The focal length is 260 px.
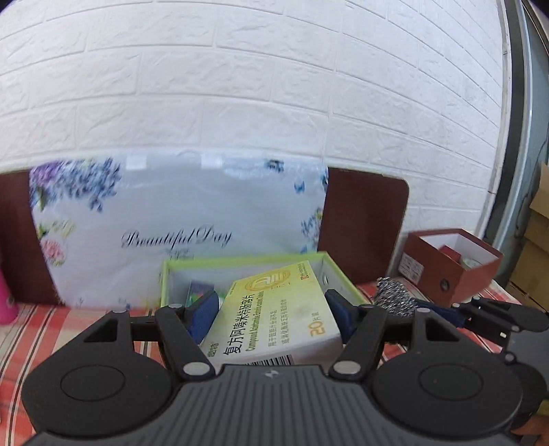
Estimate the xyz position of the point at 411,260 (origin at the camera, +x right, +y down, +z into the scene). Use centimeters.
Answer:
(33.1, 6.6, 53.2)

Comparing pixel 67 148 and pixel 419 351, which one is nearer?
pixel 419 351

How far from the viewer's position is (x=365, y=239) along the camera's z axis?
0.482 meters

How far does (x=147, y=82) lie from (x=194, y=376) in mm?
363

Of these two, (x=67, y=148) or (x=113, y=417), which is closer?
(x=113, y=417)

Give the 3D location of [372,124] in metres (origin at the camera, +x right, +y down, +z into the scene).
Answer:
(0.184, -0.197, 0.408)

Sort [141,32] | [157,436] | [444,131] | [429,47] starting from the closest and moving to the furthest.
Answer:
[157,436] < [141,32] < [429,47] < [444,131]

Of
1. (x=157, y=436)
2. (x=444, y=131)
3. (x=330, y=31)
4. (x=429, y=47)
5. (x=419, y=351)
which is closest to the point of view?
(x=157, y=436)

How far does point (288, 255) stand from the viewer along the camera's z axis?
1.413 feet

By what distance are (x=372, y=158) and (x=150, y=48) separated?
0.416m

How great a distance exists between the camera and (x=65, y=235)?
0.297 metres

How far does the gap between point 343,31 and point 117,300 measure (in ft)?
1.981

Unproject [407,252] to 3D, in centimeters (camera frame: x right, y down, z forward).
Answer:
(32.5, 4.8, 54.6)

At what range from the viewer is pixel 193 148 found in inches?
13.41

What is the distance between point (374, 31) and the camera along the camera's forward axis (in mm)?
329

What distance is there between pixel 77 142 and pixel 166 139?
142mm

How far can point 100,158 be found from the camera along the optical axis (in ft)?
0.946

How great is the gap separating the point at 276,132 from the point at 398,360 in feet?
1.194

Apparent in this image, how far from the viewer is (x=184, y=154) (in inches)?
13.09

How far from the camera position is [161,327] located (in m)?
0.080

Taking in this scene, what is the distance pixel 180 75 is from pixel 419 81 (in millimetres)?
457

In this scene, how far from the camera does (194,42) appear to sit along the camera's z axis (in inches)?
10.68

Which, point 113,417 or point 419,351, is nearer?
point 113,417
